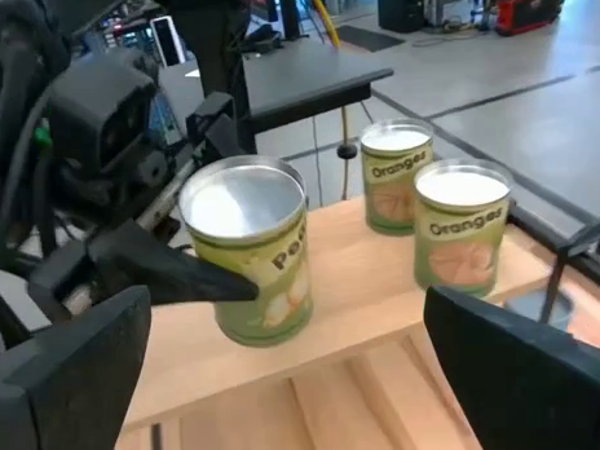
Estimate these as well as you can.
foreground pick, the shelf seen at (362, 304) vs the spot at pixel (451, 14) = the shelf seen at (362, 304)
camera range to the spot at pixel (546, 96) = 299.4 cm
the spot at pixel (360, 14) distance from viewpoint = 562.1 cm
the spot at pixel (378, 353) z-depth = 50.8 cm
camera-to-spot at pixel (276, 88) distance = 91.3 cm
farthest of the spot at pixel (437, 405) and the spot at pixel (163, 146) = the spot at pixel (437, 405)
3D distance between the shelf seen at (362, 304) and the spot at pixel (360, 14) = 599.2 cm
